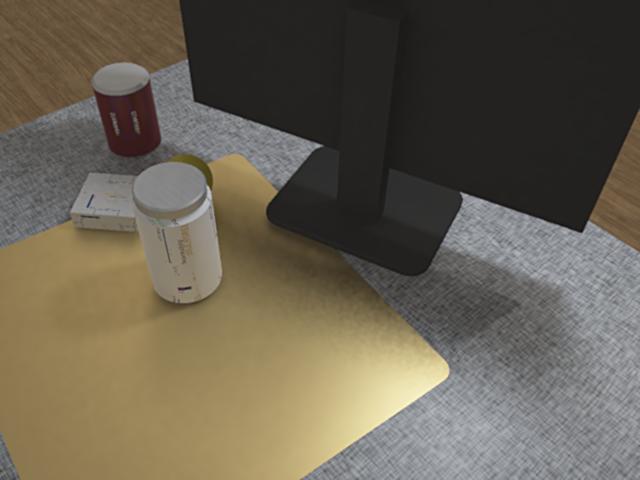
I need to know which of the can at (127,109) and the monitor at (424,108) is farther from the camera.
the can

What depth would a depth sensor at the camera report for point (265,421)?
625 mm

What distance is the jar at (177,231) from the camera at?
633 mm

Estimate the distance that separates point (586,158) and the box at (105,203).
552 mm

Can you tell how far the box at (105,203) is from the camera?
792 mm

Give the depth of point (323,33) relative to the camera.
684 mm

